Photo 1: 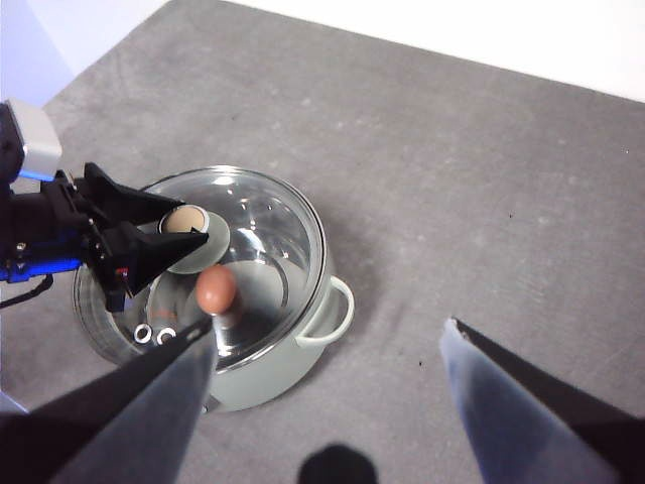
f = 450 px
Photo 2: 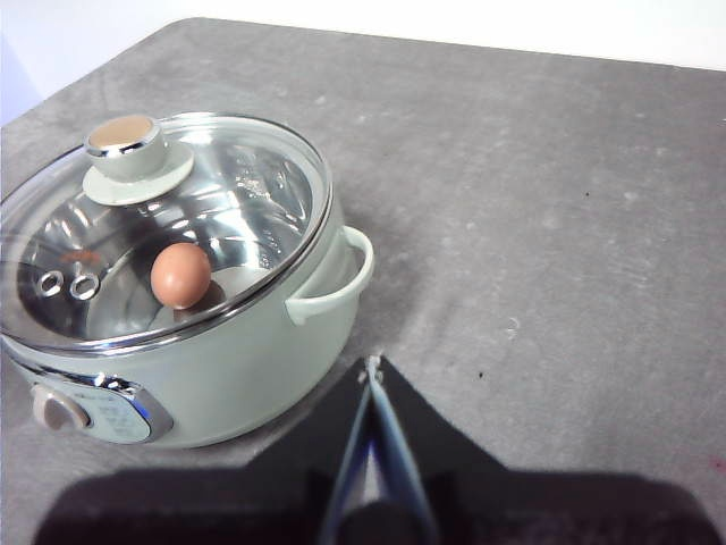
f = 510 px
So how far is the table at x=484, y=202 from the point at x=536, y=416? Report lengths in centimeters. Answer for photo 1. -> 56.4 centimeters
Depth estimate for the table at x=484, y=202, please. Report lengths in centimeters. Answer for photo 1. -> 61.6 centimeters
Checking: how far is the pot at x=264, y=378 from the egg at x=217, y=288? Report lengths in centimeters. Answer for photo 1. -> 11.2 centimeters
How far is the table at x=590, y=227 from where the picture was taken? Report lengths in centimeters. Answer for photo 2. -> 47.9 centimeters
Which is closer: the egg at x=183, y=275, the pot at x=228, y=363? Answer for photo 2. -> The pot
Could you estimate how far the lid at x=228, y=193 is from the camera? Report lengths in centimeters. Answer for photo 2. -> 43.6 centimeters
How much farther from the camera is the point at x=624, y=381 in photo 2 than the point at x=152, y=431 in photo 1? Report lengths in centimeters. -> 28.2 centimeters
